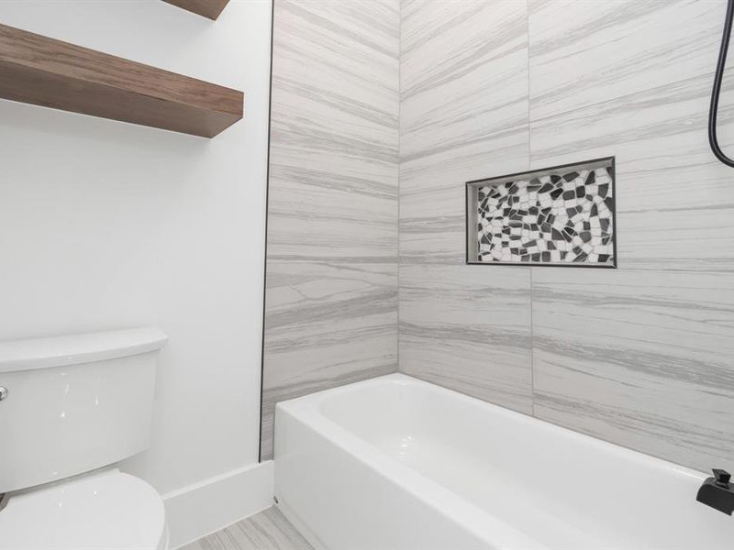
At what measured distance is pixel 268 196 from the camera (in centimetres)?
166

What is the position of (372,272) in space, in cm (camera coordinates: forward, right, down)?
(206, 3, -1)

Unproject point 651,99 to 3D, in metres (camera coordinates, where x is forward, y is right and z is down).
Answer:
(1.28, 0.95, -0.59)

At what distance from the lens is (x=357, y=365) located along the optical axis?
2.00 m

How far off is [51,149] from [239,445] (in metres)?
1.30

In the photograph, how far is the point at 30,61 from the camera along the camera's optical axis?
937 millimetres

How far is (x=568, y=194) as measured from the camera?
1.53 metres

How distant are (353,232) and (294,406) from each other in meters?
0.90

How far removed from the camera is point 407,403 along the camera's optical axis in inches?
79.1

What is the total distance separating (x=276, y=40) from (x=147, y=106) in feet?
2.50

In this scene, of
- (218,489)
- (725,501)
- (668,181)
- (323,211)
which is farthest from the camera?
(323,211)

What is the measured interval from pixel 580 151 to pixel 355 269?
3.63ft

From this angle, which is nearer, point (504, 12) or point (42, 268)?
point (42, 268)

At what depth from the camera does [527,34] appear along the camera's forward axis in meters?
1.60

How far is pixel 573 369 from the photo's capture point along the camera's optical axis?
147cm

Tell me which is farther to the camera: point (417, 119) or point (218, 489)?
point (417, 119)

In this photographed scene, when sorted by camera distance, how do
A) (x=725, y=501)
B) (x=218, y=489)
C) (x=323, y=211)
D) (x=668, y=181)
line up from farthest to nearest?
(x=323, y=211), (x=218, y=489), (x=668, y=181), (x=725, y=501)

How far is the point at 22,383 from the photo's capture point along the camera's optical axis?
991 mm

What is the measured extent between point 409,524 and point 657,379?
3.10 feet

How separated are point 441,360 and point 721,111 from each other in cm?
140

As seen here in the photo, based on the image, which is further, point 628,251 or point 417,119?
point 417,119

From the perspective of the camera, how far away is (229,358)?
5.17ft

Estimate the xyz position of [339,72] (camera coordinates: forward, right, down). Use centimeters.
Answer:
(190, -14, -102)
